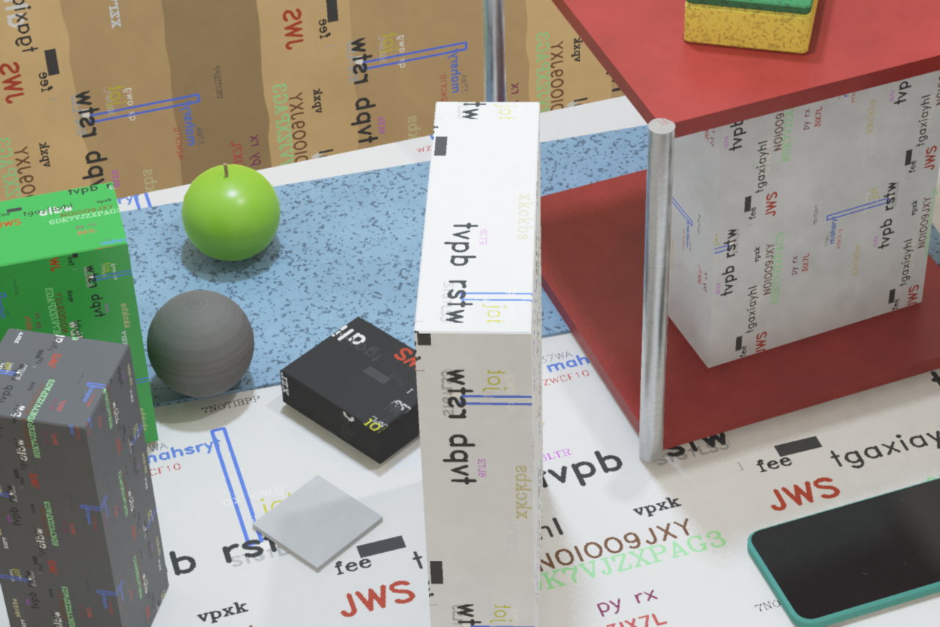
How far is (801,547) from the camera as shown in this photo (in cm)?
132.1

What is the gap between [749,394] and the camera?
4.639 feet

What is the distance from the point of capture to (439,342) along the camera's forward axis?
42.26 inches

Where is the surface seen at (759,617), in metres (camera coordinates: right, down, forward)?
(0.163, 0.171, 1.292)

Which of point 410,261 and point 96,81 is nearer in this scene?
point 410,261

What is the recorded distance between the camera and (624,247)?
1528mm

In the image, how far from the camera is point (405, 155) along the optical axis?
1635 mm

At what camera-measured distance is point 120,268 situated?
132.1cm

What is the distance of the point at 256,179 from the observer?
1520 millimetres

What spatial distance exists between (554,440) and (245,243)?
25.8 centimetres

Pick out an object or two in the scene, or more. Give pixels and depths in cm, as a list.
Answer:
- tile (317,523): 135.3 cm

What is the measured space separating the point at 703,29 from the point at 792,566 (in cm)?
30.9

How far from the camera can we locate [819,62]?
4.183 ft

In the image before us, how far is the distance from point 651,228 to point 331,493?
26.0 cm

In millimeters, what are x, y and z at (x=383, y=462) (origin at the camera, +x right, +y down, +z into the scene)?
(-52, 91, 1396)

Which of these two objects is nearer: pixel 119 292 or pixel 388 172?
pixel 119 292

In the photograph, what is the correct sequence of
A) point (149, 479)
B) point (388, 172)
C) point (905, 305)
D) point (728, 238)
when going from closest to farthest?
point (149, 479)
point (728, 238)
point (905, 305)
point (388, 172)

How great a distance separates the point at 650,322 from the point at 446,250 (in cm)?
23.4
